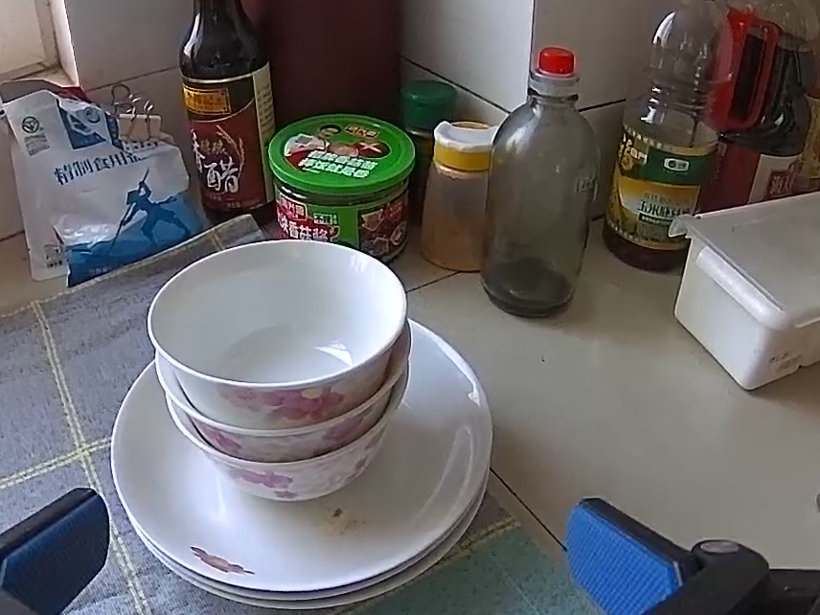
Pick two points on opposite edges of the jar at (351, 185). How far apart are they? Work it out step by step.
Actual span ≈ 9.2 cm
Opposite edges: (273, 177), (407, 191)
Span in pixels = √((407 - 273)² + (191 - 177)²) = 135 px
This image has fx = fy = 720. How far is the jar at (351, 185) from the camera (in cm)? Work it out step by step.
Depth = focal length × actual span / span in pixels = 720 × 9.2 / 135 = 49.1 cm
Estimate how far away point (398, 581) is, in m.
0.295
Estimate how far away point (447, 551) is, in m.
0.324
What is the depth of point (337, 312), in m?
0.338
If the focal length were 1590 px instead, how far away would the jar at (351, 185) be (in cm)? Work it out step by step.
Depth = focal length × actual span / span in pixels = 1590 × 9.2 / 135 = 108.4 cm
